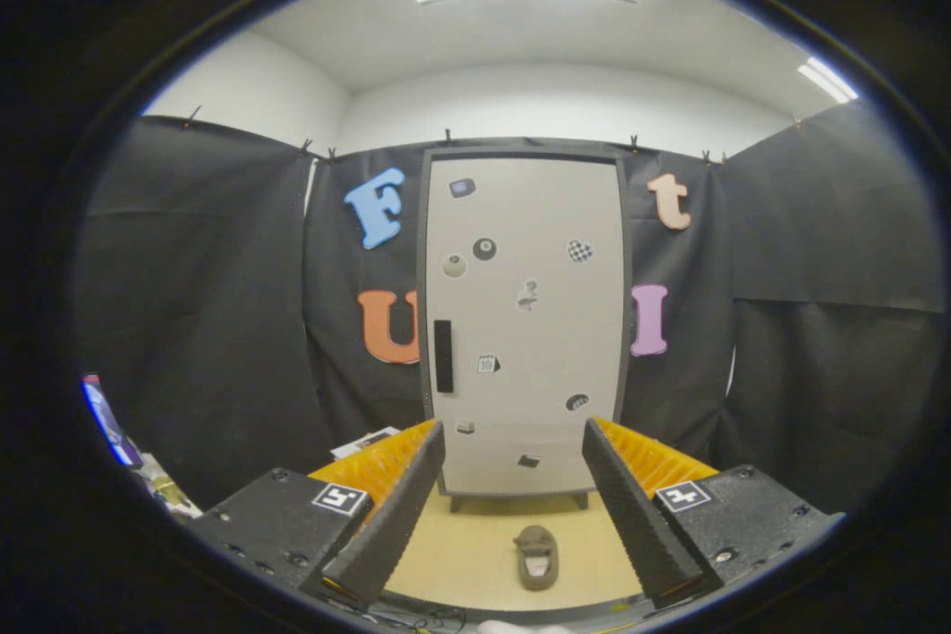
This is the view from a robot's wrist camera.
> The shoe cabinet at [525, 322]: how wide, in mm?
389 mm
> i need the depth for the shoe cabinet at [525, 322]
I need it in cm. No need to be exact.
53 cm
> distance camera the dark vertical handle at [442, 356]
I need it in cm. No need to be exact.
53 cm
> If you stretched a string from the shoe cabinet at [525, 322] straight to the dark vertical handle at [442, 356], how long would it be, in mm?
164 mm
